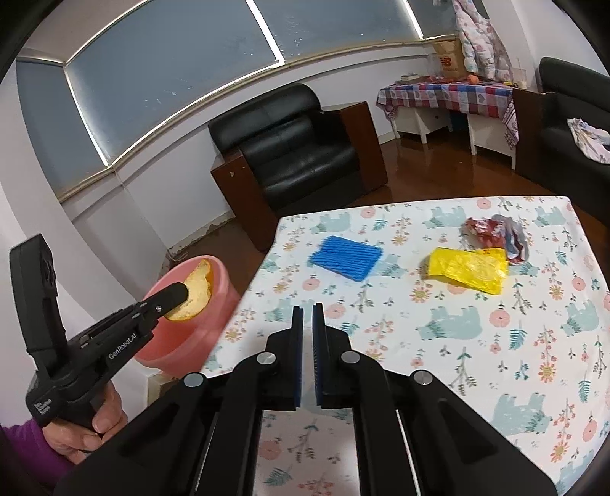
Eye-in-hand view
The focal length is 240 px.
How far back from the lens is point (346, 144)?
About 1184 millimetres.
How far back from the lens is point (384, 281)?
About 261 millimetres.
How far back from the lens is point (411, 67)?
About 1620 millimetres.
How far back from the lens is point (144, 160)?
About 1388 millimetres.
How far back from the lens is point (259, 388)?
About 66 millimetres.
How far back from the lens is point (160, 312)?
About 163 millimetres.
